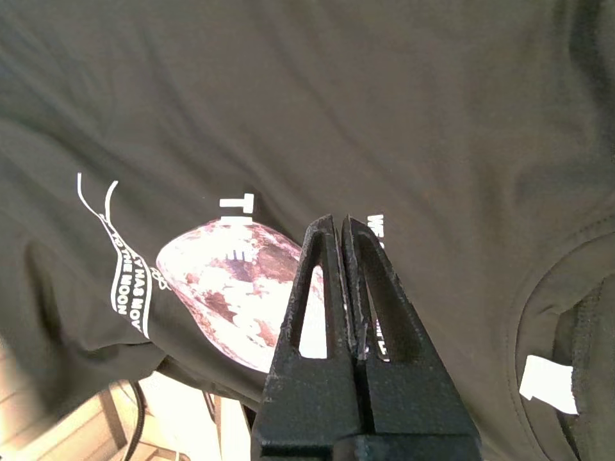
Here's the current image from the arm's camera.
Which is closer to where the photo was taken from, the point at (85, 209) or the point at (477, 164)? The point at (477, 164)
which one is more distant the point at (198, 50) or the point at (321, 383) The point at (198, 50)
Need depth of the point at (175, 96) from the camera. 24.3 cm
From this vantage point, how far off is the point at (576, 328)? 18.4 cm
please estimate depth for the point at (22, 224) 33.1 cm
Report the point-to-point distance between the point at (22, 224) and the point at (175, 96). 19.1 cm
